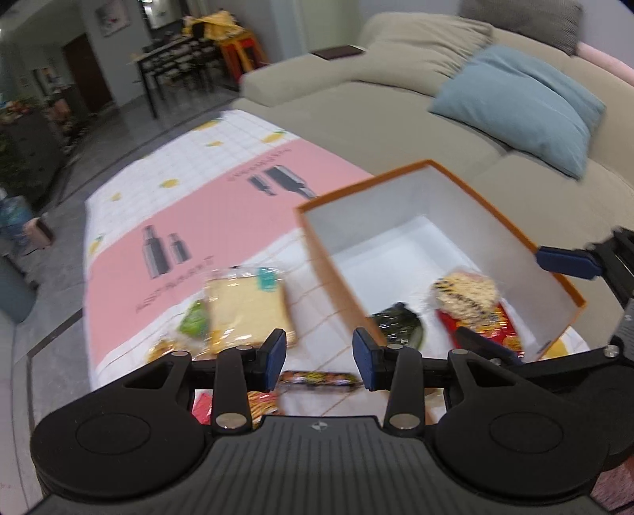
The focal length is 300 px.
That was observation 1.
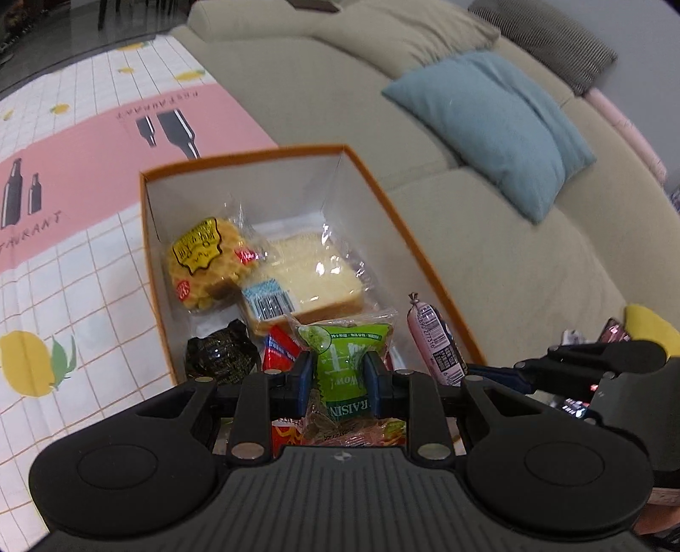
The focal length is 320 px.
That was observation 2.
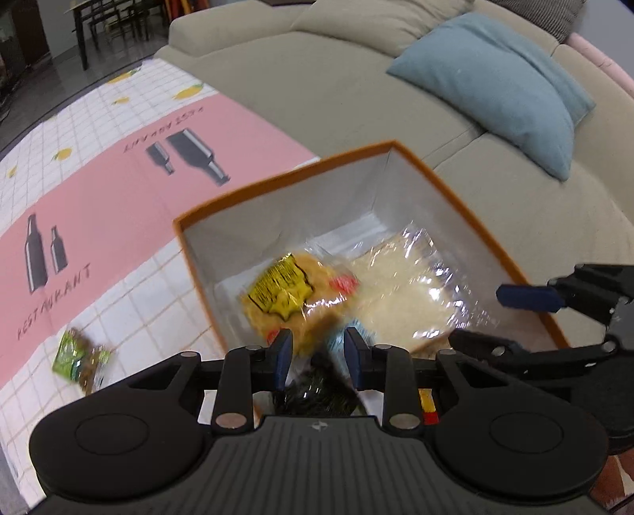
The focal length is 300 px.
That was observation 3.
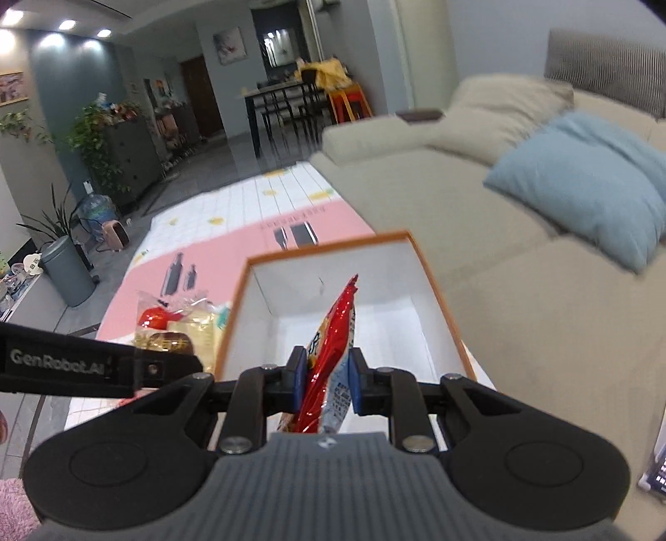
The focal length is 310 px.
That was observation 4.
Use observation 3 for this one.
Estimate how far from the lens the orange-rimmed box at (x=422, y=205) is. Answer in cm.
27.0
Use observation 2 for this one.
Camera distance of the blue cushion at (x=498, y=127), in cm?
52.0
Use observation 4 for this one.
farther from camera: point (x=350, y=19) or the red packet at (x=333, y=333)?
point (x=350, y=19)
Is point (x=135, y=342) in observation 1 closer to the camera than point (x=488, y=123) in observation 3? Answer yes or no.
yes
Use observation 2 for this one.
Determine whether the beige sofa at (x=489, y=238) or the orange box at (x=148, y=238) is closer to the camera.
orange box
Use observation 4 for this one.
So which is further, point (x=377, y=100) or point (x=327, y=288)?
point (x=377, y=100)
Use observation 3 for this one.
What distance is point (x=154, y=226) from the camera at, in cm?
33.3
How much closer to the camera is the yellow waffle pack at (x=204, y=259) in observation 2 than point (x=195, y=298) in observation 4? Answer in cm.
29.7
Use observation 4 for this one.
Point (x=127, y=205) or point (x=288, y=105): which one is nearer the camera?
point (x=127, y=205)
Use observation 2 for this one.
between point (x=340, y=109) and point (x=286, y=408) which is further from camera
point (x=340, y=109)
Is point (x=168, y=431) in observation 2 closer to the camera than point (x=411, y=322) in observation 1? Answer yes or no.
yes
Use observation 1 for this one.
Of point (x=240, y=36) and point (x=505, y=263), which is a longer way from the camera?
point (x=240, y=36)
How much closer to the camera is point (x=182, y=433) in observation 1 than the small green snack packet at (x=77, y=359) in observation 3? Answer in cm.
16.6
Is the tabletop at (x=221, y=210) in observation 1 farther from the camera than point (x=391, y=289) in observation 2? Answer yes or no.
yes
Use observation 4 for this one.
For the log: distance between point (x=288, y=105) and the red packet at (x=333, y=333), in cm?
408.4
